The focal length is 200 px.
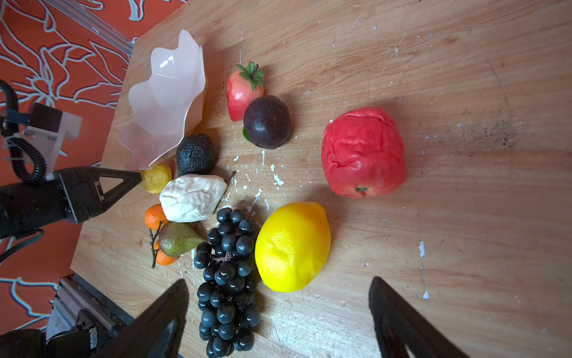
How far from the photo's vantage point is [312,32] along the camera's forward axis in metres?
0.295

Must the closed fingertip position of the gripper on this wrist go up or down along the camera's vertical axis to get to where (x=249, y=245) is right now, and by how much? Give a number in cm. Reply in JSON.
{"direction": "down", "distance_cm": 2.1}

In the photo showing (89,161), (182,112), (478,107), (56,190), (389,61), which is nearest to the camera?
(478,107)

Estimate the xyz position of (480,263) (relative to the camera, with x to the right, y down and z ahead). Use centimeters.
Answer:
(15.5, 6.4, 15.4)

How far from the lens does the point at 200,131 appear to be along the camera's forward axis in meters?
0.385

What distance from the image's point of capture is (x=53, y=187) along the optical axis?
26.6cm

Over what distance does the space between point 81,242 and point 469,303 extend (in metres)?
0.813

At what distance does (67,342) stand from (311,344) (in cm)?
48.3

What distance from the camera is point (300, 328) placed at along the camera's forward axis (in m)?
0.211

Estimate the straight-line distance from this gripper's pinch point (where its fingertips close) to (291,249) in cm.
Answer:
8.0

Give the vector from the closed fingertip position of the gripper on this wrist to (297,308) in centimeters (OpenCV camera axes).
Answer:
(1.8, 8.5, 12.2)

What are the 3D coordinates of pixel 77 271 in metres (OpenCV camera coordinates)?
(-0.538, 0.240, 0.531)

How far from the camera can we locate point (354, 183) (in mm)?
159

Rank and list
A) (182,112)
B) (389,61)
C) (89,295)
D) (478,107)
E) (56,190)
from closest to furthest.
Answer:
1. (478,107)
2. (389,61)
3. (56,190)
4. (182,112)
5. (89,295)

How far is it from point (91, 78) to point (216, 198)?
2.339 ft

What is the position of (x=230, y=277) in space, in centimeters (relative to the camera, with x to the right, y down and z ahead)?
(-5.2, 10.1, 21.2)

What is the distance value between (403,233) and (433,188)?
4.6 cm

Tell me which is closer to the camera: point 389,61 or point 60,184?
point 389,61

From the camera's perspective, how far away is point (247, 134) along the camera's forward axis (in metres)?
0.267

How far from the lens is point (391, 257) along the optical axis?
0.603ft

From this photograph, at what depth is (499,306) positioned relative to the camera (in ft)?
0.473

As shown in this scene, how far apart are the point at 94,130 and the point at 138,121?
36.1 centimetres

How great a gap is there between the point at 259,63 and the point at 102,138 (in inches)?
25.90

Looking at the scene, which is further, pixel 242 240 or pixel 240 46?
pixel 240 46

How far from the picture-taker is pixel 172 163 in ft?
1.367

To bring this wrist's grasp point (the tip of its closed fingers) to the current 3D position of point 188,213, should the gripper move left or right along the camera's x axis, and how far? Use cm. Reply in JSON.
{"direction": "left", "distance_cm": 12.7}

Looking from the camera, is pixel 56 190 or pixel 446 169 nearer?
pixel 446 169
